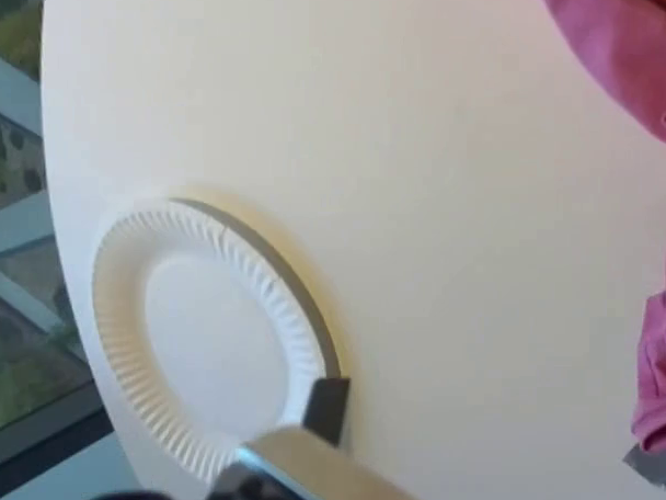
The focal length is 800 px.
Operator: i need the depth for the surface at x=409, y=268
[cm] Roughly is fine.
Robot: 45 cm
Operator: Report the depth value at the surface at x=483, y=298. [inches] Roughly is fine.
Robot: 17 in
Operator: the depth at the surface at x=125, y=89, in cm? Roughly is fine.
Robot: 55 cm
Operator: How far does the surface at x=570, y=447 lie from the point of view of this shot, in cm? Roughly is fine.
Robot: 42 cm
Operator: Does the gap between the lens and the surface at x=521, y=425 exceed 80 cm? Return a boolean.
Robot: false
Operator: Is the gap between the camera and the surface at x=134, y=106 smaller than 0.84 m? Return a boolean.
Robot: true
